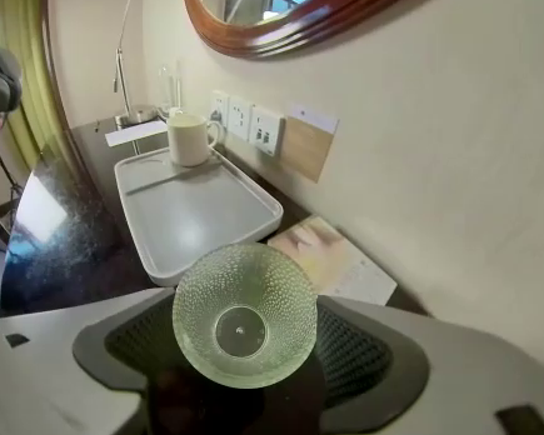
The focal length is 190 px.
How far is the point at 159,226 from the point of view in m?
0.263

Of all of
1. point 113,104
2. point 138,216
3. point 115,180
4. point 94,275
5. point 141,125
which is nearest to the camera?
point 94,275

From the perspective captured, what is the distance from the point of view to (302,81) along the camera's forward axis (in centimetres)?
27.5

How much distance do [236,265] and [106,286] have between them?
0.721 ft

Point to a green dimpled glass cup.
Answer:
[244,315]

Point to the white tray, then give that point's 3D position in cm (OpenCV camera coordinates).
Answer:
(206, 210), at (-10.9, -1.0, 30.5)

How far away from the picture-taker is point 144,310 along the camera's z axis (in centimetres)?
7.5

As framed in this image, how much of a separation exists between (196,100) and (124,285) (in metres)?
0.609

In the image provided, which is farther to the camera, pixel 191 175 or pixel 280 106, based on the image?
pixel 191 175

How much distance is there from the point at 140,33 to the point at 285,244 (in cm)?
150.7

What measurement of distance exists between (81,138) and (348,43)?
0.812 metres

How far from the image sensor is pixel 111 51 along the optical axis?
2.085 feet

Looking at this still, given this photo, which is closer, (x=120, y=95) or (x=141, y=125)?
(x=141, y=125)

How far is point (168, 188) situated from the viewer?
321mm

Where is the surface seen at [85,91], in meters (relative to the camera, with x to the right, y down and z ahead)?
(-1.137, -0.763, 0.670)

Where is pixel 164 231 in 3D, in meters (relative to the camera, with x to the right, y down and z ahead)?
(-0.163, 0.025, 0.260)

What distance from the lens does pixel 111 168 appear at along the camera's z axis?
349mm

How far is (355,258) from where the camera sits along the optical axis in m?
0.288

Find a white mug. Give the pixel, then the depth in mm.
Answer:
[190, 139], 328 mm

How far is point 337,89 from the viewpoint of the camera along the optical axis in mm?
243
